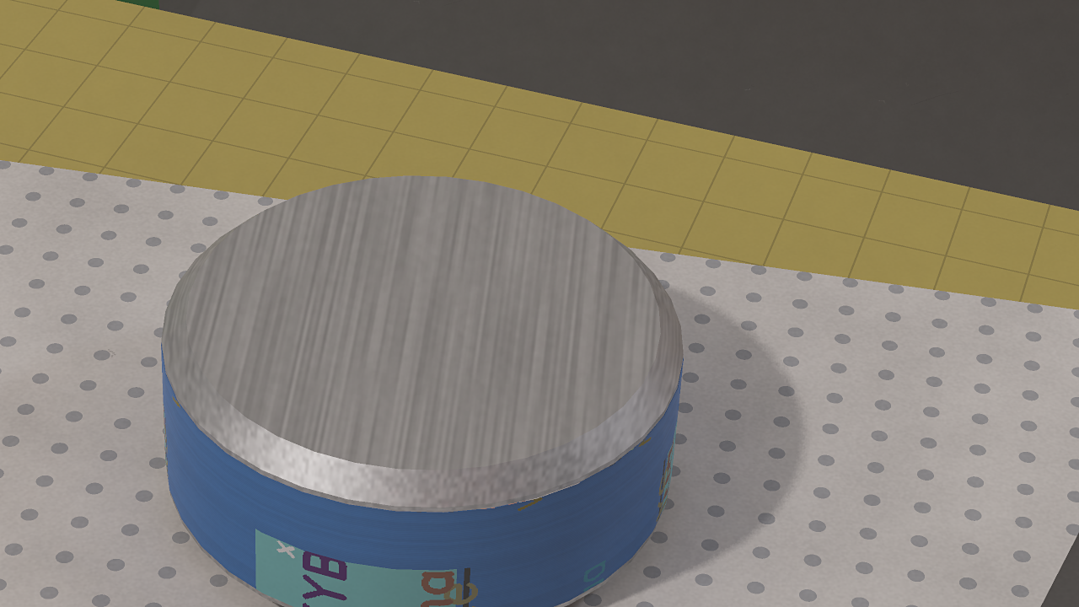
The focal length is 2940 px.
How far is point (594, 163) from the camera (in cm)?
57.7
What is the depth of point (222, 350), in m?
0.47
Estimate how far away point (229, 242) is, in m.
0.49
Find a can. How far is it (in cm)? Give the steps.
Position in the image: (420, 399)
Opposite edges: (163, 391), (679, 391)
Apparent span = 679 − 163 = 516 px
Real span ≈ 8.3 cm
Depth = focal length × real span / apparent span = 2940 × 8.3 / 516 = 47.3 cm
